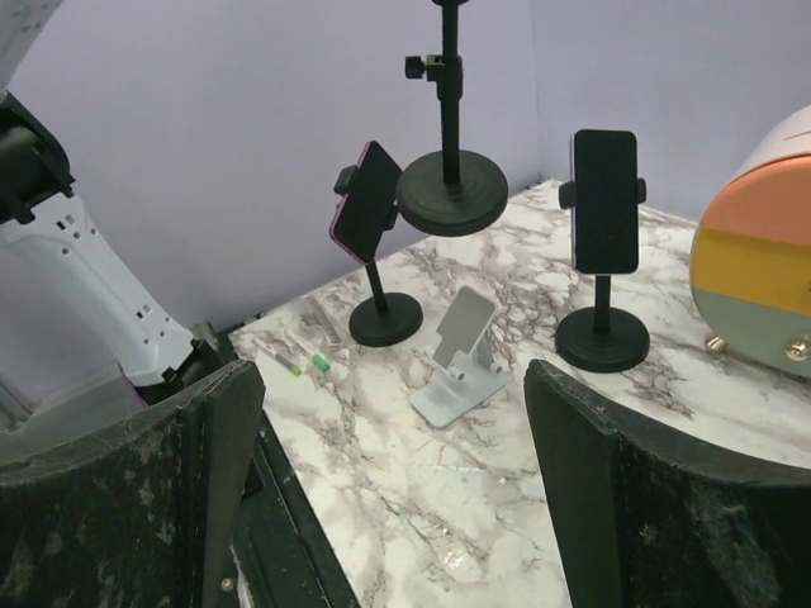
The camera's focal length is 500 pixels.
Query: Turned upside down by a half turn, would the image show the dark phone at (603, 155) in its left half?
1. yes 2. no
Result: 1
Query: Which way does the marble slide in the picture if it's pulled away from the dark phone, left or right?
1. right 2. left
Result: 2
